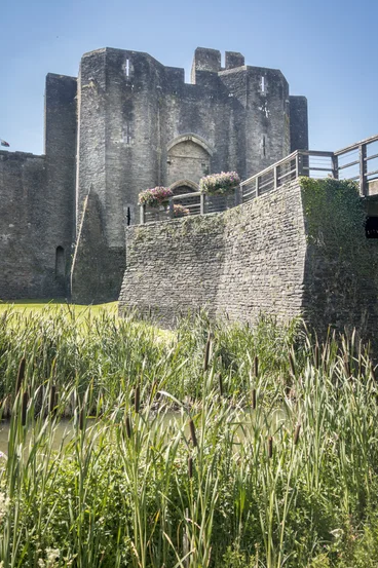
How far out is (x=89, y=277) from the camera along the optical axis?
22.0 metres

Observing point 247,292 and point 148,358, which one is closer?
point 148,358

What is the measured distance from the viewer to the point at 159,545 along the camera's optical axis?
325cm

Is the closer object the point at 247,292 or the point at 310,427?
the point at 310,427

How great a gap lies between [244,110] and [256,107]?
606mm

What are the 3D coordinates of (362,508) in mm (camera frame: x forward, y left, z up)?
(4145, -1426, -1853)

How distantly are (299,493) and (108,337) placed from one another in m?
5.46

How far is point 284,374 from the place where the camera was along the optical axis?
8766mm

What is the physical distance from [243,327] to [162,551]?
890cm

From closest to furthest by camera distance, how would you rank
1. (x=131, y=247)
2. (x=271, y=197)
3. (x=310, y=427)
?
(x=310, y=427), (x=271, y=197), (x=131, y=247)

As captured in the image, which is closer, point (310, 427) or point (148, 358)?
point (310, 427)

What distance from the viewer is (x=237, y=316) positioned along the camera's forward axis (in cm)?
1372

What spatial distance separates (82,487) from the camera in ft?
9.45

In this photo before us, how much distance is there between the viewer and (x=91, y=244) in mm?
22330

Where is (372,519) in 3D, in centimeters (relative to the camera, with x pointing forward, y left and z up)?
(380, -139, -178)

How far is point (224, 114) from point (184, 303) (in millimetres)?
13040

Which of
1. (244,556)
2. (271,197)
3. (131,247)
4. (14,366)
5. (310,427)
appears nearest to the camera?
(244,556)

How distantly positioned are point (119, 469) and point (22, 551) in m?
1.05

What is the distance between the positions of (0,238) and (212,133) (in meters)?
11.6

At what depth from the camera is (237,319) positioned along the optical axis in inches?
529

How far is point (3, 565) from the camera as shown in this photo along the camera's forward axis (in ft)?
8.63

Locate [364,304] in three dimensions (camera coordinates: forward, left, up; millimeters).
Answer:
(11220, -3911, -458)

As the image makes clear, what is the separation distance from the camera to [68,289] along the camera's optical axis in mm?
25160
